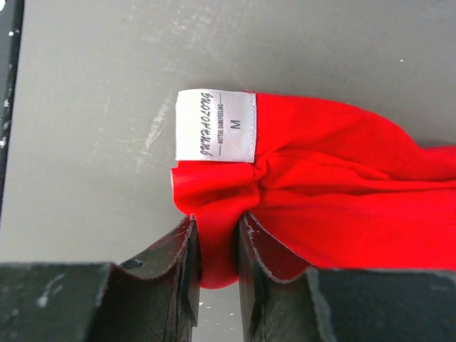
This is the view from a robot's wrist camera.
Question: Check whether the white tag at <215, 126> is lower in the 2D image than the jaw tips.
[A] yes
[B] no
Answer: [B] no

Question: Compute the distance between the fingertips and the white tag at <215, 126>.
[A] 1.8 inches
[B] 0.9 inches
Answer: [A] 1.8 inches

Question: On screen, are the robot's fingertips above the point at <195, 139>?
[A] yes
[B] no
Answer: [B] no

